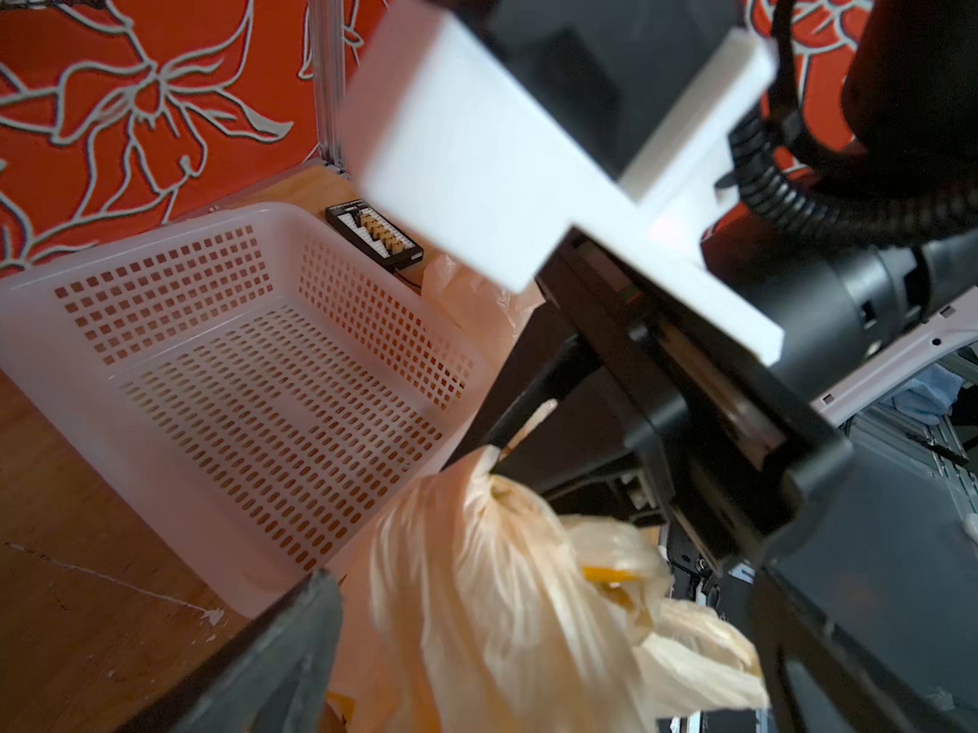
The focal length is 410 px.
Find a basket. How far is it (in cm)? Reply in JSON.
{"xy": [257, 383], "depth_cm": 43.2}
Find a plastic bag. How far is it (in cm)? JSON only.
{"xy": [518, 627], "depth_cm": 9.6}
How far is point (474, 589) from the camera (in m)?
0.10
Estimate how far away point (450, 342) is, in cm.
43.5
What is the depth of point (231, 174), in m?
0.61
